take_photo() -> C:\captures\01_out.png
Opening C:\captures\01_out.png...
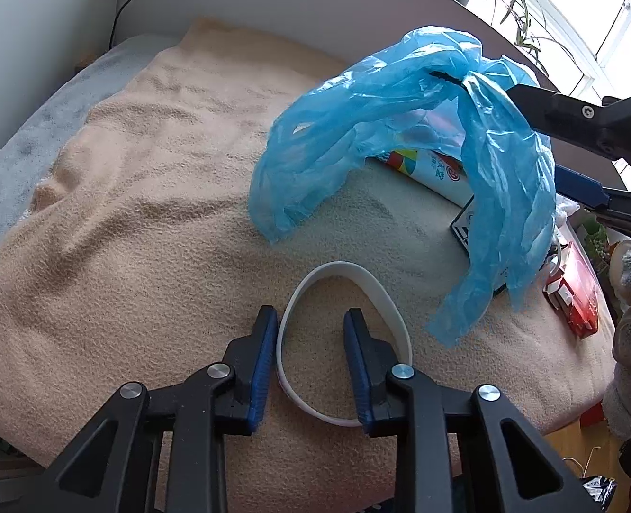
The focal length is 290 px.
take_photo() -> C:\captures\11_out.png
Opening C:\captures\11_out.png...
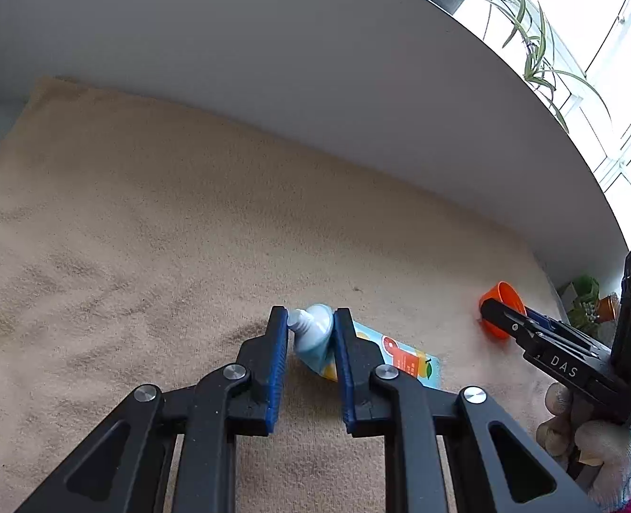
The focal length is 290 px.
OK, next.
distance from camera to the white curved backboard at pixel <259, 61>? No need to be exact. 0.17m.
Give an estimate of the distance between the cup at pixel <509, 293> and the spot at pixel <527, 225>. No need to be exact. 0.19m.
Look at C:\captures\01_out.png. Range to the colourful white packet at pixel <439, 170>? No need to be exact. 0.21m.
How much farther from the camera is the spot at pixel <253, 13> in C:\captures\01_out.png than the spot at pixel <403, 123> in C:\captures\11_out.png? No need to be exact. 0.05m.
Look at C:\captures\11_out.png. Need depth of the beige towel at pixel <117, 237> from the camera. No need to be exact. 0.12m.
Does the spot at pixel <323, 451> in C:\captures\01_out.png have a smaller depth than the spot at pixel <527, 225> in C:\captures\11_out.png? Yes.
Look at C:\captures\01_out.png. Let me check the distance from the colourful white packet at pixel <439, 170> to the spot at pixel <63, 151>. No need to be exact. 0.27m.
